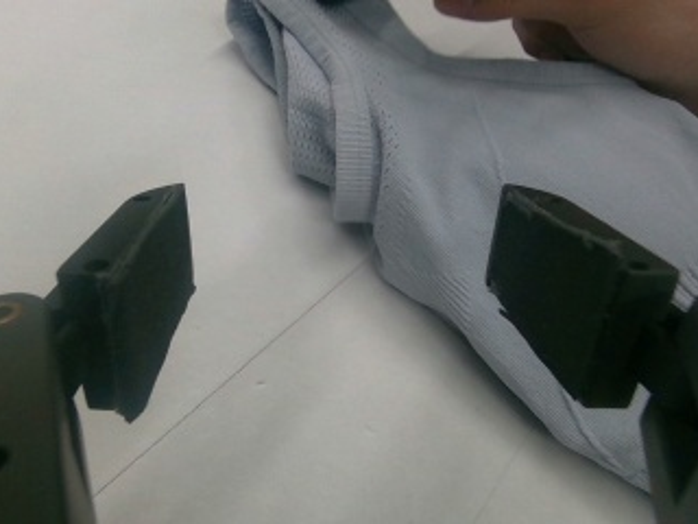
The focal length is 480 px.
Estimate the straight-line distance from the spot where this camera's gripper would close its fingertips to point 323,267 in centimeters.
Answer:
9.3

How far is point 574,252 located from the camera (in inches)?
3.68

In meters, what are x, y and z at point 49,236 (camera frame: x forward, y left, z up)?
(0.168, 0.113, 0.009)

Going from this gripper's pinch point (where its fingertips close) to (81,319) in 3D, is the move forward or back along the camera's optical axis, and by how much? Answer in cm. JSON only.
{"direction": "back", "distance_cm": 3.5}

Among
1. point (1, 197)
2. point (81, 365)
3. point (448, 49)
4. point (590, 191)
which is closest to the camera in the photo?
point (81, 365)

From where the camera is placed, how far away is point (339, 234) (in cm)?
21.1

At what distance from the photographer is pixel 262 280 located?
18.8 centimetres

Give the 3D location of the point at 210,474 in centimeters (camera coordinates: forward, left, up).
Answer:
(14.7, 4.4, -6.8)

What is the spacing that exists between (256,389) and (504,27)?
1.018ft

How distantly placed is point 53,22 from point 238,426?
216mm

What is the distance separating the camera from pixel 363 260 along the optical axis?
0.208 m

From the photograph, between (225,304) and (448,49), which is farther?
(448,49)

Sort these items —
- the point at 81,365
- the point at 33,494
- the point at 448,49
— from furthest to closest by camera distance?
the point at 448,49 > the point at 81,365 > the point at 33,494

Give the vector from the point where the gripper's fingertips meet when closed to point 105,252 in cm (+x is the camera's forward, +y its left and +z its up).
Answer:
(-3.1, 3.7, -0.3)

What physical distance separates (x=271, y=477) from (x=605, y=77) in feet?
0.726

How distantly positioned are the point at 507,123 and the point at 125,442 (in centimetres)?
19.5

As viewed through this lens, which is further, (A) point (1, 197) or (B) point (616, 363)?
(A) point (1, 197)

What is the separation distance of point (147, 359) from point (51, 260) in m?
0.109

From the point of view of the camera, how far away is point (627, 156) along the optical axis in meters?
0.214

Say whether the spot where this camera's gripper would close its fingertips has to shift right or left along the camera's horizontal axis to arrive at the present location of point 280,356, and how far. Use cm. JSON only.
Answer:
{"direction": "left", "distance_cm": 2.1}

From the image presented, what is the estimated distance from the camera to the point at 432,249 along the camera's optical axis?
0.185m

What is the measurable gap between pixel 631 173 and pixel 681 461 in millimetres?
168

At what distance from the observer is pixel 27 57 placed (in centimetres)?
20.7

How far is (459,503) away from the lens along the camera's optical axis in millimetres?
168

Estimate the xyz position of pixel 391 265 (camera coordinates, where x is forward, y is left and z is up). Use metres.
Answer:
(0.199, -0.017, -0.001)

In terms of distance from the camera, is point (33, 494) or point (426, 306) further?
point (426, 306)

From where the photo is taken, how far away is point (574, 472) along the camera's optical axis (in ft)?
0.618
